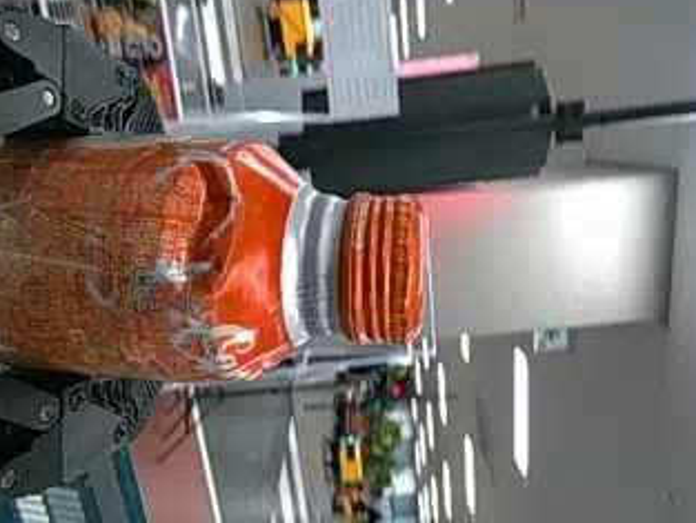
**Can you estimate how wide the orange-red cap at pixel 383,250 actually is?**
2.1cm

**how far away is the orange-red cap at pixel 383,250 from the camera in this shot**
12.2cm

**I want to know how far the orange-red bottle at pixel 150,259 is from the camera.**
11.5cm

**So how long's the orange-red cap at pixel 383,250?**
3.8cm

